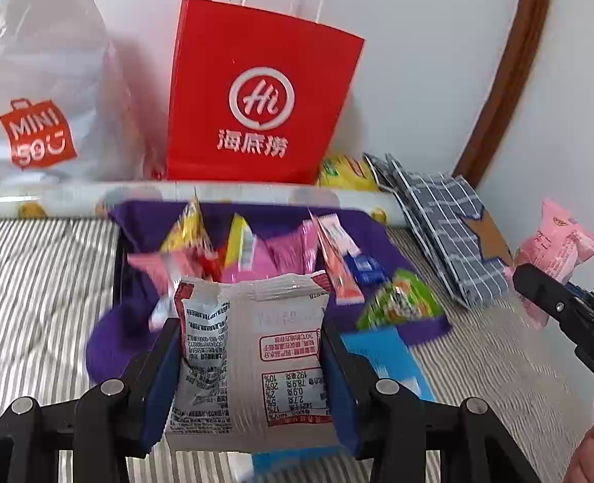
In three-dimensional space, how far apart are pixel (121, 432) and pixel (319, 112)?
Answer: I get 41.7 centimetres.
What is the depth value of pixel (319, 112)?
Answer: I'd estimate 40.4 centimetres.
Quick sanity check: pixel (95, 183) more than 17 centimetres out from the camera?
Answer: Yes
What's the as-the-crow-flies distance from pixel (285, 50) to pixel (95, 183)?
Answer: Looks like 28.1 centimetres.
